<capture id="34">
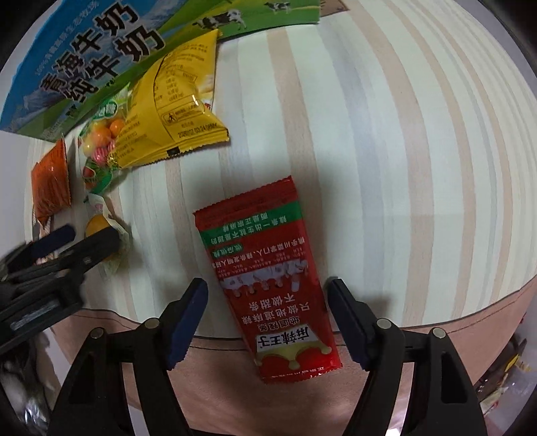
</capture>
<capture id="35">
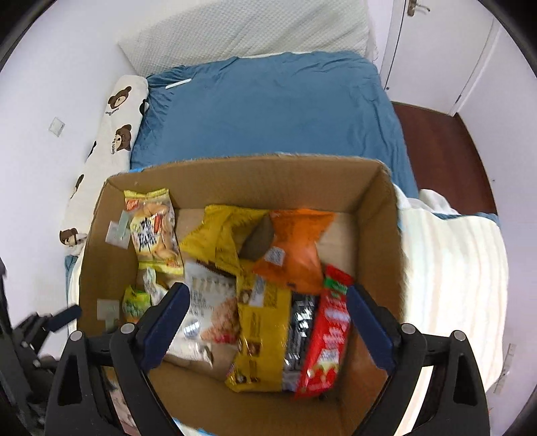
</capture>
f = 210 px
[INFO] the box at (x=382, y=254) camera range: 0.16 m
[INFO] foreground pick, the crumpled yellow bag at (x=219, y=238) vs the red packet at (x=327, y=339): the red packet
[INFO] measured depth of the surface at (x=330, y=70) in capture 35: 0.77 m
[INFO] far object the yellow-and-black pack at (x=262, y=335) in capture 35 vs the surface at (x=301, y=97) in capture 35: the surface at (x=301, y=97) in capture 35
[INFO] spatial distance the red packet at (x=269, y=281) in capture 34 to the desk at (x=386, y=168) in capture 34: 0.09 m
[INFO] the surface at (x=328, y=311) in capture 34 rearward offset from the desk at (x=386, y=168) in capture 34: 0.02 m
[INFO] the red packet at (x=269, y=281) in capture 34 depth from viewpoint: 0.11 m
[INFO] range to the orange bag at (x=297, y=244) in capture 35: 0.19 m
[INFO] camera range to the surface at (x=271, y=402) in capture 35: 0.17 m
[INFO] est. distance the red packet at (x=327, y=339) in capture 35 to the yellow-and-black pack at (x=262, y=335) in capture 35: 0.06 m
